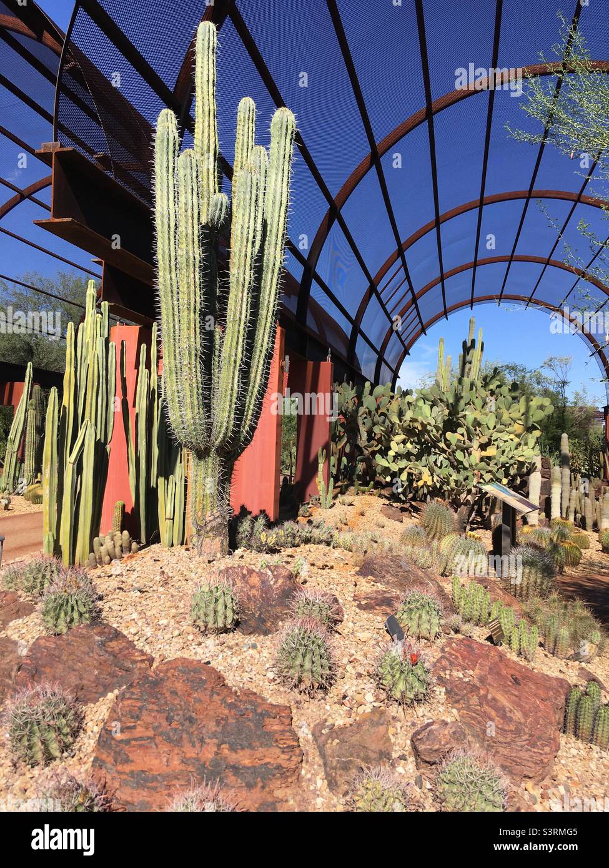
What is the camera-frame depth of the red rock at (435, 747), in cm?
287.3
